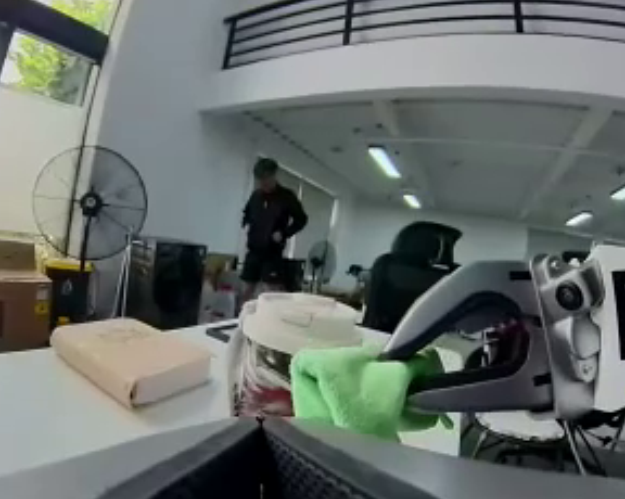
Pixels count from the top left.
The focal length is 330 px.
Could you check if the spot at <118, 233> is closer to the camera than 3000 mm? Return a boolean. true
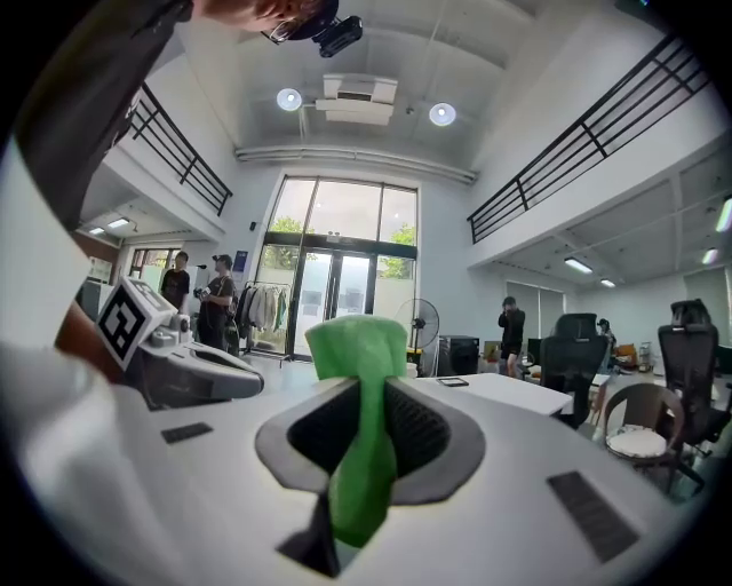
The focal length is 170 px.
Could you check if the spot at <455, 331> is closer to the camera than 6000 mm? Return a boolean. true
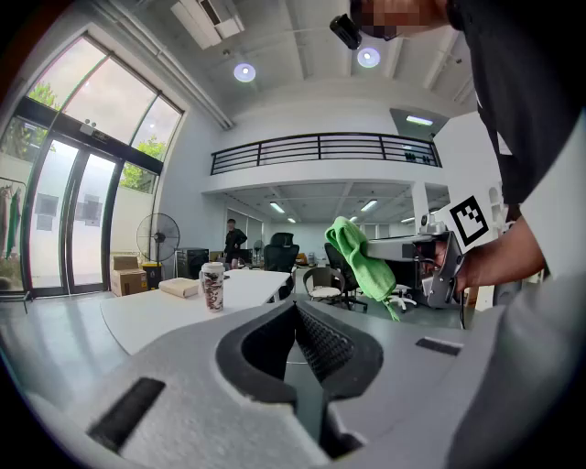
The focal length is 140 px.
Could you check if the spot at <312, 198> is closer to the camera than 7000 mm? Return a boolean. true
